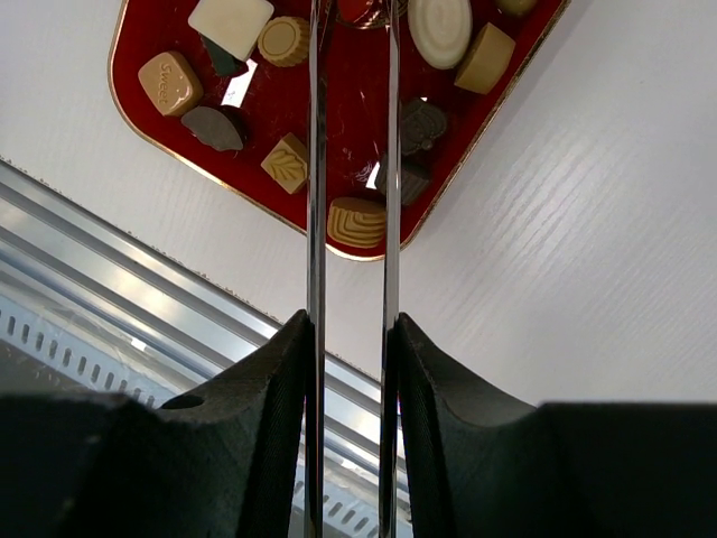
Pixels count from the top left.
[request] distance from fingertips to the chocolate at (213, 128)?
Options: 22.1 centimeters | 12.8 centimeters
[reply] 12.8 centimeters
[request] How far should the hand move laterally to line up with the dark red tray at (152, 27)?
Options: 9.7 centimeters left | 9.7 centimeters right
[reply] 9.7 centimeters left
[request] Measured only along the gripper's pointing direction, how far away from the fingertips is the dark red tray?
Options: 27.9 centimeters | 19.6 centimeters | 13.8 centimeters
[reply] 13.8 centimeters
